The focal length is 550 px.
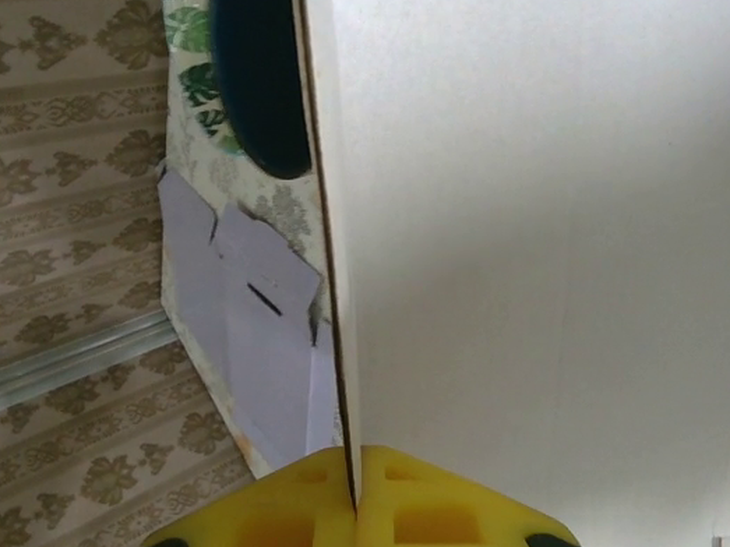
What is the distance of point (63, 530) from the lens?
0.676m

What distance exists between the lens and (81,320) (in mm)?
751

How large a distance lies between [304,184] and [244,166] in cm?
8.7

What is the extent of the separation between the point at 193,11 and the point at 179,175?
25.8 cm

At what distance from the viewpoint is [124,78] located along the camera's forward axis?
0.492 m

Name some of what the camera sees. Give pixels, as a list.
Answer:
- white panel (554, 212)

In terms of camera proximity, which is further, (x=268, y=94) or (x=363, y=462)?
(x=268, y=94)

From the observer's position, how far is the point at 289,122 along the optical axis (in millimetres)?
237

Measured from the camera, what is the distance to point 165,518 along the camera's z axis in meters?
0.720

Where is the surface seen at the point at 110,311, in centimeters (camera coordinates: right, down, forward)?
(-36.9, 5.6, 77.9)

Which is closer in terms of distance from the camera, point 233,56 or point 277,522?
point 277,522

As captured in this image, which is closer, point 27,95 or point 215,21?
point 215,21

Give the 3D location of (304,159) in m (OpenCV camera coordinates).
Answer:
(-0.024, -0.045, 0.213)

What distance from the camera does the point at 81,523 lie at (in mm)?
686

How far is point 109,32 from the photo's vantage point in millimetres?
448

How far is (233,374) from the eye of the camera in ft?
1.902

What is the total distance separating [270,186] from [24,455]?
1.888ft

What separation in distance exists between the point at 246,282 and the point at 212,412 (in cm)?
42.4
